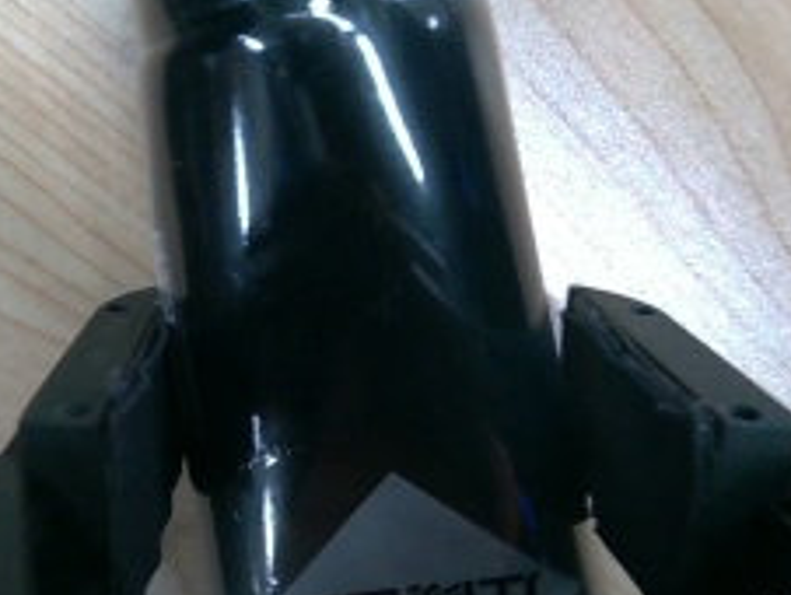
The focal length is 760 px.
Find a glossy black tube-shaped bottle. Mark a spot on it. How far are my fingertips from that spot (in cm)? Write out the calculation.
Where the fingertips would meet: pixel (366, 344), depth ≈ 11.2 cm
Glossy black tube-shaped bottle: pixel (365, 358), depth ≈ 7.6 cm
Ahead = object depth - fingertip depth = 7.6 - 11.2 = -3.6 cm
Right of the fingertips ≈ -0.3 cm
Down from the fingertips ≈ -0.1 cm
Distance = sqrt(ahead^2 + right^2 + down^2) = sqrt((-3.6)^2 + (-0.3)^2 + (-0.1)^2) = 3.6 cm
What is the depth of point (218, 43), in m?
0.076
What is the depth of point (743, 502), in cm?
6.7
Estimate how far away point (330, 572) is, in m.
0.077
